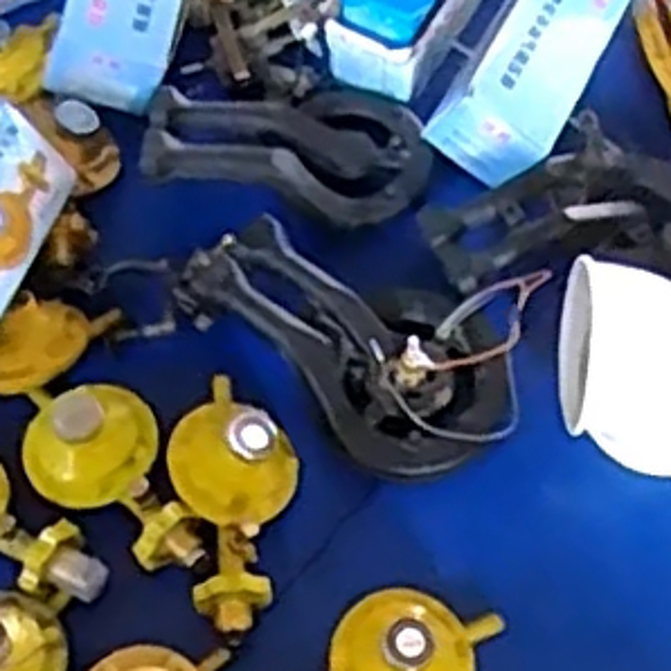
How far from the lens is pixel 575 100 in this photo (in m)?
0.934

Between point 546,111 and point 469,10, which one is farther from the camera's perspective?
point 469,10

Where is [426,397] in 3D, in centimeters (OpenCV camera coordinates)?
(6.1, 4.1, 86.5)

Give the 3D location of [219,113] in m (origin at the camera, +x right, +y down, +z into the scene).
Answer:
(-0.084, -0.161, 0.935)

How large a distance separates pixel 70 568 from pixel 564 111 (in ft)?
1.527

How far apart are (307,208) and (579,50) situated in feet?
0.786

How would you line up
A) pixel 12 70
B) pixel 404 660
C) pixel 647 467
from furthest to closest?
pixel 12 70, pixel 647 467, pixel 404 660

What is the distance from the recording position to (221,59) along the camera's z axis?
1.015 m

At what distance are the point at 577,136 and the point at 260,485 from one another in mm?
344

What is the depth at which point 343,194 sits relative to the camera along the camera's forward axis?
93.4 cm

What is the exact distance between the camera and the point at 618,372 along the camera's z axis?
0.808 m

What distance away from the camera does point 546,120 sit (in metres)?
0.918

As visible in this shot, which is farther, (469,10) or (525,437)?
(469,10)

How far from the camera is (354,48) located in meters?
0.972

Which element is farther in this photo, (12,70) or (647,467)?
(12,70)

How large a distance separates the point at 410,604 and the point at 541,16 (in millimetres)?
447

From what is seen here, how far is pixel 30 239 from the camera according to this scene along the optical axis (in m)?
0.850

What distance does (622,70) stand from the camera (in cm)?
96.6

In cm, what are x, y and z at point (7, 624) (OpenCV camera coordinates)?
(-18.7, 16.5, 75.6)

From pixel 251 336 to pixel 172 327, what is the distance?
5.5cm

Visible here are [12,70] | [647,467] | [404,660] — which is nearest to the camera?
[404,660]

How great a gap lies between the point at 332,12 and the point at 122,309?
11.09 inches

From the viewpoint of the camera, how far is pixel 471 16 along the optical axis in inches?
41.86
